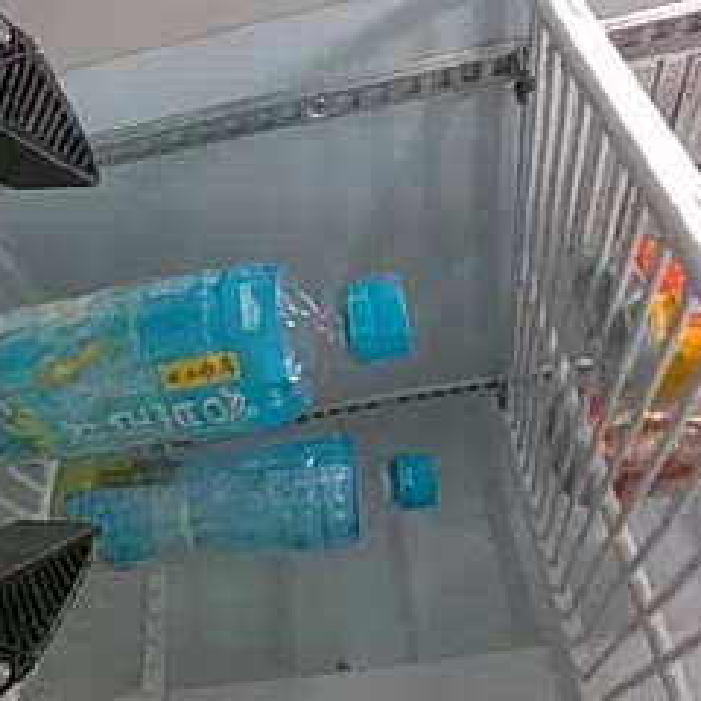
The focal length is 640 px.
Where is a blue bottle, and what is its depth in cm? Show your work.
Pixel: (167, 360)
Edge pixels: (128, 286), (154, 442)
Apparent size = √((154 − 128)² + (442 − 286)²) = 158 px
Physical size ≈ 6.0 cm
Distance from the camera = focal length × physical size / apparent size = 640 × 6.0 / 158 = 24.3 cm
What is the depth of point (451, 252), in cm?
38.5
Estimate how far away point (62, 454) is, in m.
0.248
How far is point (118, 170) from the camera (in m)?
0.315
